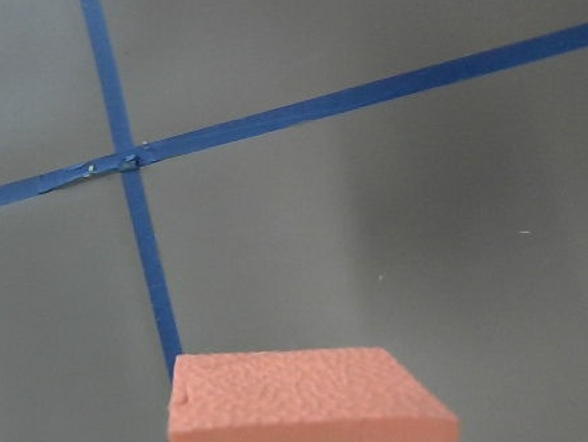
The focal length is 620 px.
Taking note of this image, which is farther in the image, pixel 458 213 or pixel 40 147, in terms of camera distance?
pixel 40 147

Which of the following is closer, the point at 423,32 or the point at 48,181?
the point at 423,32

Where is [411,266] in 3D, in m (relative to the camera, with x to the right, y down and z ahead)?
(0.055, 0.022, 0.291)

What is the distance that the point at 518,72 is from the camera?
0.28 m

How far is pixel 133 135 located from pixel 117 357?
113mm

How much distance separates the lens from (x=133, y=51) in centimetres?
30.4

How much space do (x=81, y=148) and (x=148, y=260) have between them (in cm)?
6.6

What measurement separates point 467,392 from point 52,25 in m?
0.27

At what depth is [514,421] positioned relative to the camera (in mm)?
288

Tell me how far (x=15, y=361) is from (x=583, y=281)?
0.926 ft

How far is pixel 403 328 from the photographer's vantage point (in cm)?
29.3

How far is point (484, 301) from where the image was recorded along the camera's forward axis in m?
0.29

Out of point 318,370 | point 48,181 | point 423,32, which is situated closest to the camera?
point 318,370

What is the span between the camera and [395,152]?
291 mm

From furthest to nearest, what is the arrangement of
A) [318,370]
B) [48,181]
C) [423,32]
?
[48,181]
[423,32]
[318,370]

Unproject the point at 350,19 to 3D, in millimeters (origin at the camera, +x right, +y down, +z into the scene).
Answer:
(26, -93, 292)

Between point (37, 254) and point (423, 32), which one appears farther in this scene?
point (37, 254)

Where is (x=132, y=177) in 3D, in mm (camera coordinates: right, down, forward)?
(-81, -22, 306)

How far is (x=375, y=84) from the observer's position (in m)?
0.29

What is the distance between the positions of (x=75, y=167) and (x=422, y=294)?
182 mm

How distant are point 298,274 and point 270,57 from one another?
10.4 centimetres

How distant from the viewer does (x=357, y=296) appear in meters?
0.29

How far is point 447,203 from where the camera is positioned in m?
0.29
